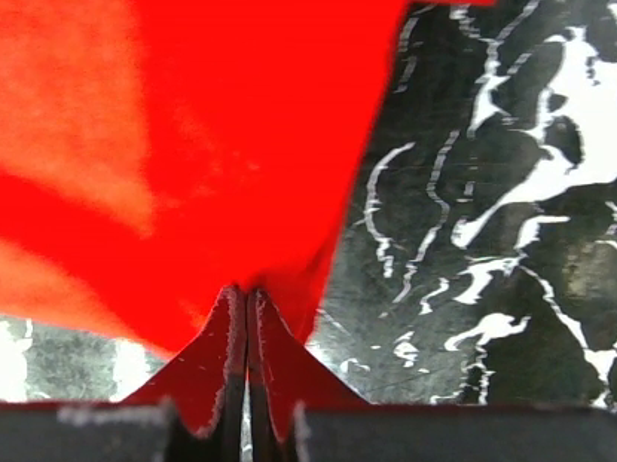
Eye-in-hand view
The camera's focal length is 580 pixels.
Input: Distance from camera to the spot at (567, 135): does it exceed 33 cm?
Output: no
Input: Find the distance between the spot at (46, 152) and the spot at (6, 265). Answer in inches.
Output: about 1.5 in
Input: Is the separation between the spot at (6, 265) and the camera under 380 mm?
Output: yes
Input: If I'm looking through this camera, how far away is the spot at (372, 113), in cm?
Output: about 13.7 cm
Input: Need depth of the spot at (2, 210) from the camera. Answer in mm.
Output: about 149 mm
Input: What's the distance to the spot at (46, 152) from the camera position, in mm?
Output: about 142 mm
